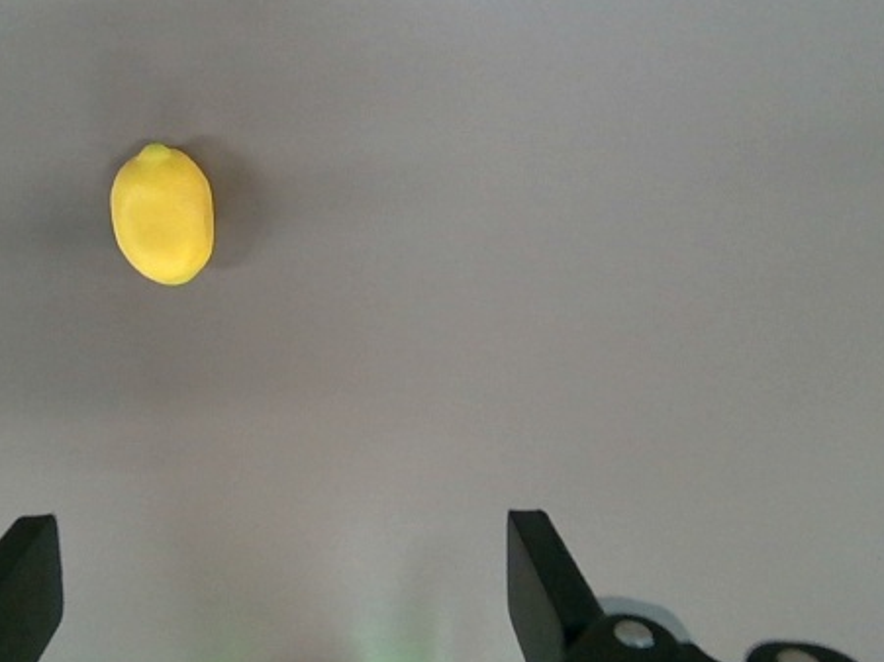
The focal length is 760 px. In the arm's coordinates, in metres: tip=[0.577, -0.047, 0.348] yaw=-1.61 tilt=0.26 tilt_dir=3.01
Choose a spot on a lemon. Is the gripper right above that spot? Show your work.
Lemon: at (161, 192)
Spot straight below the gripper: (323, 142)
Offset right in the image ≈ -0.094 m
Offset up in the image ≈ -0.017 m
Image right, in the arm's axes = (cos(yaw), sin(yaw)) = (cos(-1.61), sin(-1.61)) = (-0.039, -0.999)
Image up, in the arm's axes = (-sin(yaw), cos(yaw)) = (0.999, -0.039)
Move = offset right · image right + offset up · image up = -0.094 · (-0.039, -0.999) + (-0.017) · (0.999, -0.039) = (-0.013, 0.095) m
Goal = tip + move = (0.577, -0.047) + (-0.013, 0.095) = (0.564, 0.048) m
Length of the move = √((-0.013)² + 0.095²) = 0.096 m
Lined up (within 0.02 m)? 0.096 ≥ 0.02, so no
